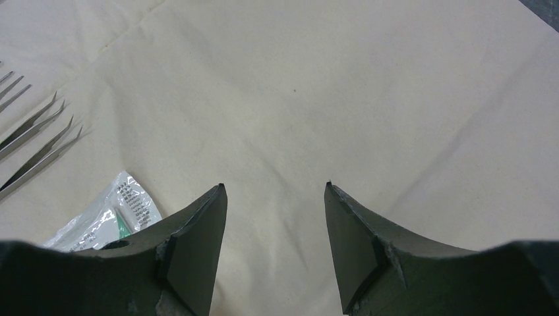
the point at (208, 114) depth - 10.3 inches
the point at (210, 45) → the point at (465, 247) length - 11.7 inches
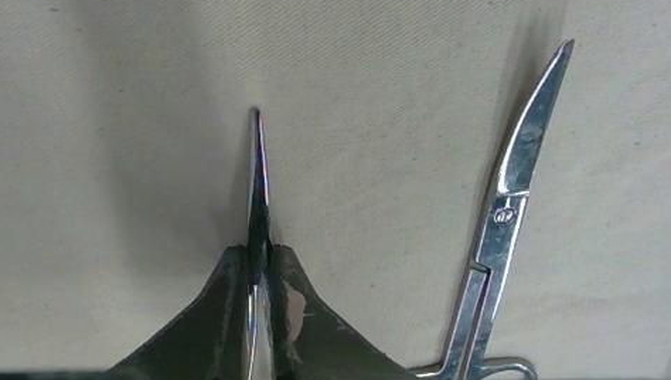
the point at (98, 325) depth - 6.1 inches
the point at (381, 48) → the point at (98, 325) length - 3.9 inches
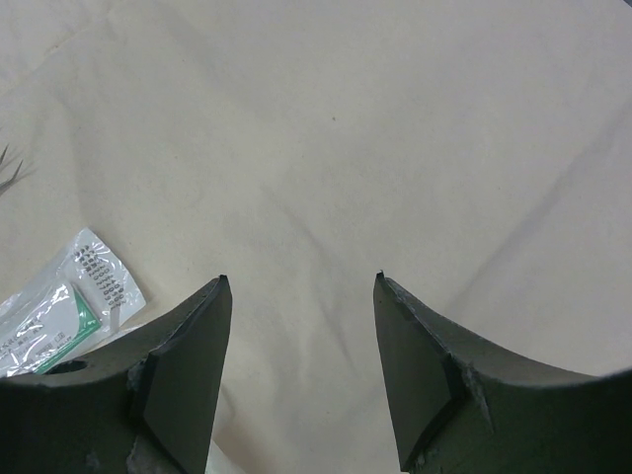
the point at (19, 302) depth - 9.3 inches
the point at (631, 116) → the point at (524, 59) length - 3.4 inches
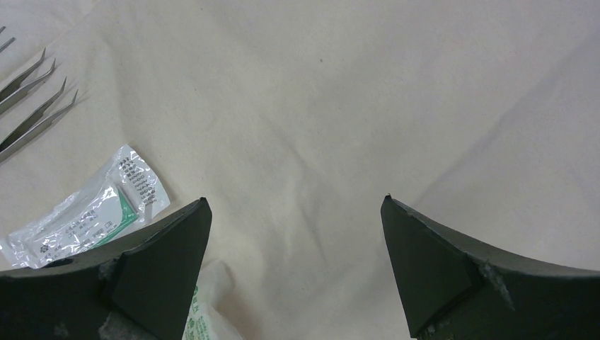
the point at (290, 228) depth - 9.6 inches
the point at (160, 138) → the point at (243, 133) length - 2.6 inches
